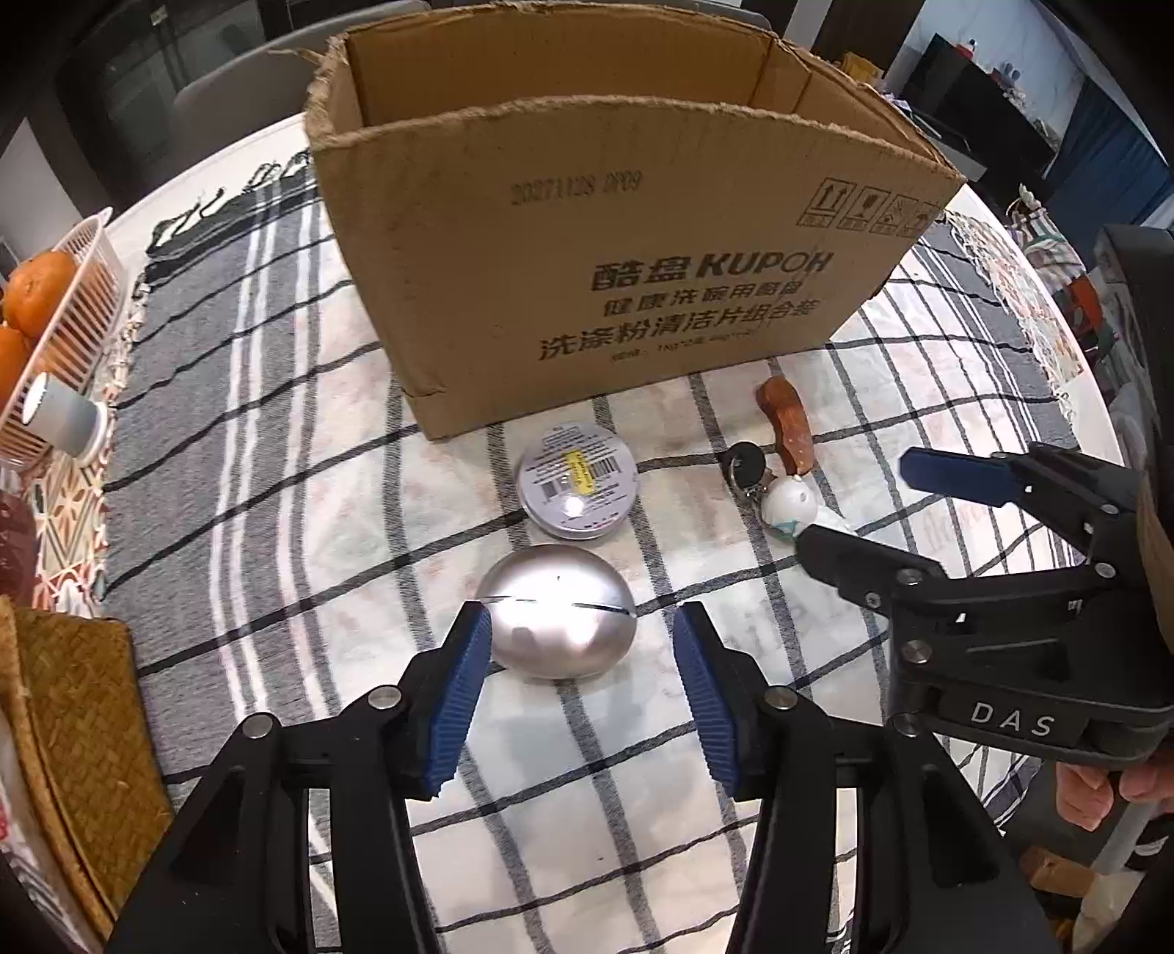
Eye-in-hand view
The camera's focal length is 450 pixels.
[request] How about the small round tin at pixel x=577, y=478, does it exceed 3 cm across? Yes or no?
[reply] Yes
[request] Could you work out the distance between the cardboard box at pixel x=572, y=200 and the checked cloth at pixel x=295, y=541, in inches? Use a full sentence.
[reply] The segment joining the cardboard box at pixel x=572, y=200 and the checked cloth at pixel x=295, y=541 has a length of 7.2 in.
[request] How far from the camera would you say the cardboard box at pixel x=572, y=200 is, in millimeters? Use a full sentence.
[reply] From the viewpoint of this photo, the cardboard box at pixel x=572, y=200 is 92 mm away.
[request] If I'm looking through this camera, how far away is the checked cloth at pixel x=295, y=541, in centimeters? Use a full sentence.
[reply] In this image, the depth of the checked cloth at pixel x=295, y=541 is roughly 18.0 cm.
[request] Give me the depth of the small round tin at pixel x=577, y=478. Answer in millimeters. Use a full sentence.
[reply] Seen from the camera, the small round tin at pixel x=577, y=478 lies at a depth of 183 mm.
